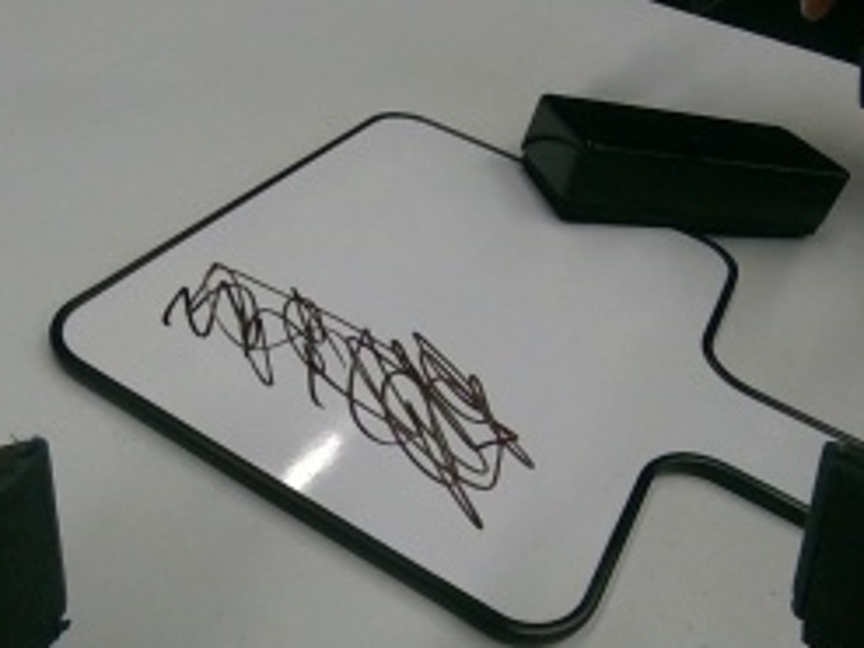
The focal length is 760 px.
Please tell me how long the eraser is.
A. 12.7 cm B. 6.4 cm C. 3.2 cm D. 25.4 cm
A. 12.7 cm
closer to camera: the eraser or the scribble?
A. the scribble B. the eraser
A. the scribble
